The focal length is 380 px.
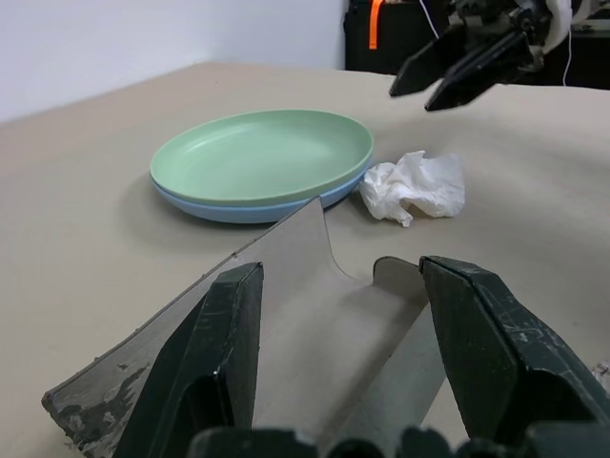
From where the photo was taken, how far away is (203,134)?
39.9 centimetres

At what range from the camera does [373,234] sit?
0.27 m

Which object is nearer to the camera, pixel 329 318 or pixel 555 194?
pixel 329 318

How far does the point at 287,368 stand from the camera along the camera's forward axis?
184 millimetres

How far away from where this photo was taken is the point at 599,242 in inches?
9.98

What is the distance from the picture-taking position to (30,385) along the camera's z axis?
0.624ft

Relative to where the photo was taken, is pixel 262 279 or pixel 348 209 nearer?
pixel 262 279

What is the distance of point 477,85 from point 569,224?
0.412 ft

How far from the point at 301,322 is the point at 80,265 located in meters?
0.17

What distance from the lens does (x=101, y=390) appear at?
0.11 metres

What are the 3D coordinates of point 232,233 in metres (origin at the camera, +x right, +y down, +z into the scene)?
(-0.055, 0.002, 0.288)

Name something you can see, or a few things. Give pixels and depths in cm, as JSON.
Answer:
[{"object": "light blue plate", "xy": [229, 211], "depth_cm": 26.6}]

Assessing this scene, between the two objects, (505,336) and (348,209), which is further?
(348,209)

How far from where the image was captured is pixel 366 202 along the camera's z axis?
0.930ft

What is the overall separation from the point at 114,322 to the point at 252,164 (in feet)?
0.66

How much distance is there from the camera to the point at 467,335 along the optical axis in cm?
7.6

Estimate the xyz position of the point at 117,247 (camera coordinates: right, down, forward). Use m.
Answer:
(-0.142, 0.013, 0.284)

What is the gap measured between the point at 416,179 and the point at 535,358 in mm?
228
